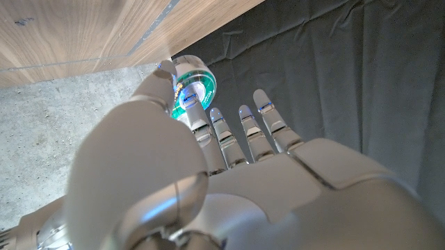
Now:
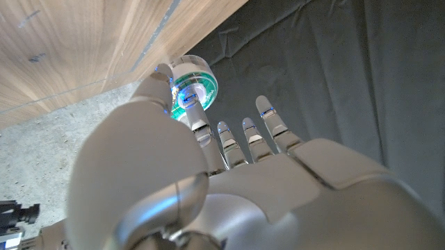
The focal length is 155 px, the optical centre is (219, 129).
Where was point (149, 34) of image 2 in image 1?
[150, 20]
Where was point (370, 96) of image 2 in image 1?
[359, 119]
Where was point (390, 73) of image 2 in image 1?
[379, 100]
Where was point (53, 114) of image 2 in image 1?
[37, 85]
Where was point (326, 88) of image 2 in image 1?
[319, 105]
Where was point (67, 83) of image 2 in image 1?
[55, 55]
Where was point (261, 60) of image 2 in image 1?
[261, 67]
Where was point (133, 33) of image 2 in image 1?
[133, 16]
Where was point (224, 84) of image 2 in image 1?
[222, 85]
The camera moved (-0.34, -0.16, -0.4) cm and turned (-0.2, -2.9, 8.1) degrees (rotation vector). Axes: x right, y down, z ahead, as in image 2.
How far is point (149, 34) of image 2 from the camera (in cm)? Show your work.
Same point in image 1: (150, 20)
Lens distortion: small, but non-square pixels can throw off triangulation
Depth ≈ 34.2 cm
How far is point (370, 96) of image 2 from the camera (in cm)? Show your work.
Same point in image 1: (359, 119)
Lens distortion: small
Without the rotation = (359, 119) rotated by (0.2, 2.9, -8.1) degrees = (371, 97)
Disparity in x = 371 - 370 = 1 px, too small to triangulate
Depth ≈ 38.2 cm
